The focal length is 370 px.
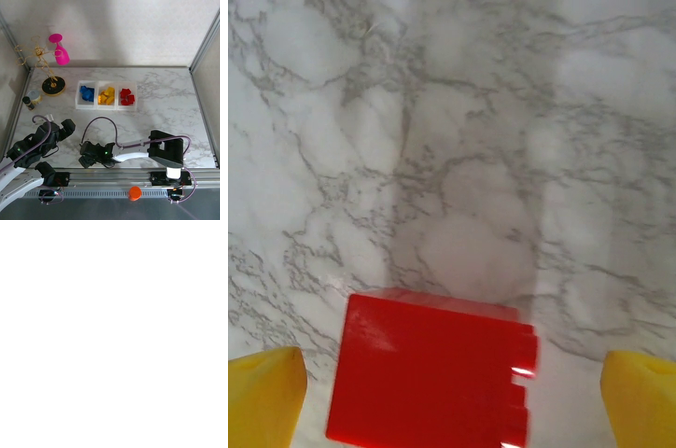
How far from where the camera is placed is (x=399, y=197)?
0.12 meters

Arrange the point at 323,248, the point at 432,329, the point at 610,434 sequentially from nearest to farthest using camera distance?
the point at 432,329
the point at 610,434
the point at 323,248

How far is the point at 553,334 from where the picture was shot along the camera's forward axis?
0.10 meters

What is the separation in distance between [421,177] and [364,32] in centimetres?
5.6

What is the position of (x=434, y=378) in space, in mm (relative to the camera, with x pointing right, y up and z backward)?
(-4, -32, -75)

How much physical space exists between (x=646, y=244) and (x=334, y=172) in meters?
0.10

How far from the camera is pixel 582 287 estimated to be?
0.339ft

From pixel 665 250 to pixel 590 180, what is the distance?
28 mm

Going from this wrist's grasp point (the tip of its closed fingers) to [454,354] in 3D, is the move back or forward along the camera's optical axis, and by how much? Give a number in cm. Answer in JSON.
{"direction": "back", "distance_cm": 1.8}

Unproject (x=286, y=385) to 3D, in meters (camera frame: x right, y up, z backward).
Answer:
(-0.038, -0.037, -0.084)

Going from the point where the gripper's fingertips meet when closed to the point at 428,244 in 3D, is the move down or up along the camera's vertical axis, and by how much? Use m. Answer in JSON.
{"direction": "up", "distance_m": 0.031}

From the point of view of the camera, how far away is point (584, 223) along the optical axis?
0.346ft

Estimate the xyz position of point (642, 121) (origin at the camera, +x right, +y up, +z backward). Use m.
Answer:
(0.055, 0.030, -0.107)

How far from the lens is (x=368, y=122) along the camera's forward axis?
120 mm

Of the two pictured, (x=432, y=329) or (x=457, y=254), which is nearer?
(x=432, y=329)

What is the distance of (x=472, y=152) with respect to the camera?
11.3cm

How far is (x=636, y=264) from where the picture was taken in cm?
10.2

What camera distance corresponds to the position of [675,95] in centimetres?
10.6

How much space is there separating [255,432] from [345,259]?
0.174 feet

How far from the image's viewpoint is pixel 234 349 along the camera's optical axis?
11.7 centimetres

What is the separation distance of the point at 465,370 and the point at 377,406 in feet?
0.07

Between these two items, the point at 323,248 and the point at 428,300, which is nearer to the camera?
the point at 428,300

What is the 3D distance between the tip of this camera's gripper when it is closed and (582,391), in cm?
3.7

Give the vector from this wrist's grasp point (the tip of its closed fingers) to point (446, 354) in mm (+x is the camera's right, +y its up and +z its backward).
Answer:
(-2, 10, 17)

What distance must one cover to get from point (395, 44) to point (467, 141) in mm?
42

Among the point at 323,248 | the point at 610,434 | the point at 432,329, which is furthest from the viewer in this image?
the point at 323,248
